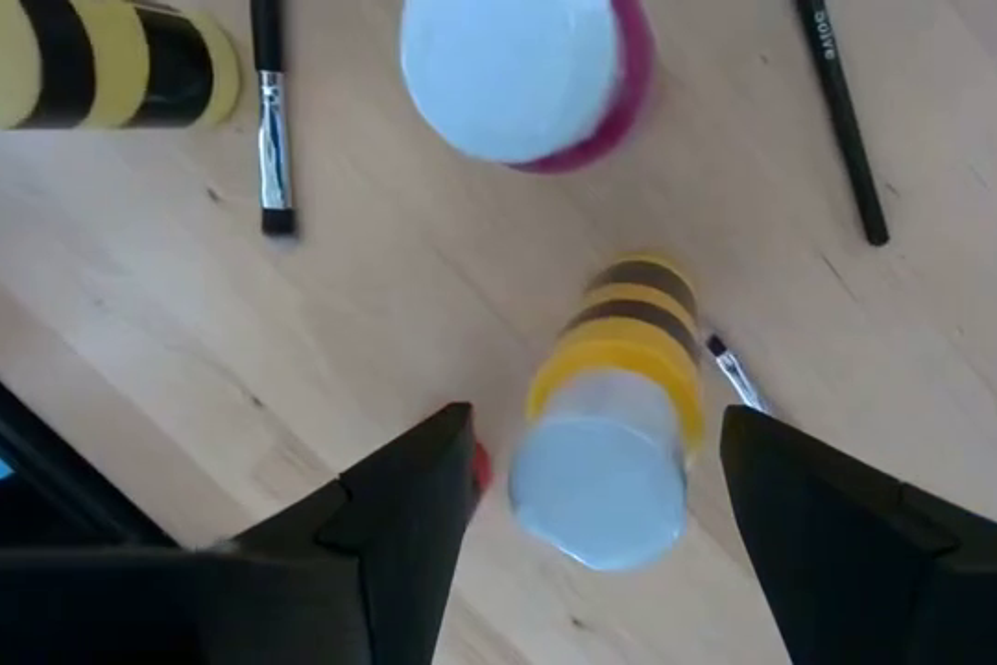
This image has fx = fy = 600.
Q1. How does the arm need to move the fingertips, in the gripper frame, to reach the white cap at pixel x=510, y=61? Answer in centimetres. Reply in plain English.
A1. The move that takes the tool tip to the white cap at pixel x=510, y=61, in its own frame, is 1.5 centimetres left, 6.0 centimetres up and 1.8 centimetres back.

